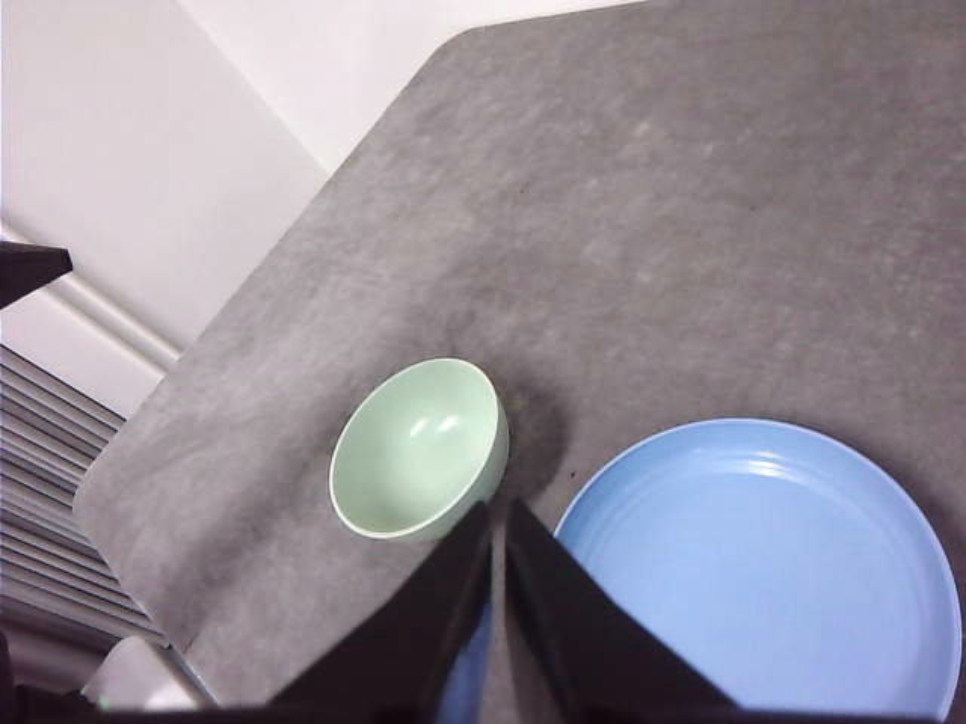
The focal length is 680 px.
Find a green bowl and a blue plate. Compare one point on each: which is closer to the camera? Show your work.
Green bowl: at (418, 447), depth: about 52.4 cm
Blue plate: at (762, 566), depth: about 35.5 cm
Depths: 35.5 < 52.4
Closer: blue plate
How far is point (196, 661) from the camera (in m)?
0.514
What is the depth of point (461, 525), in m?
0.111
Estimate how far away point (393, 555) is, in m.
0.483
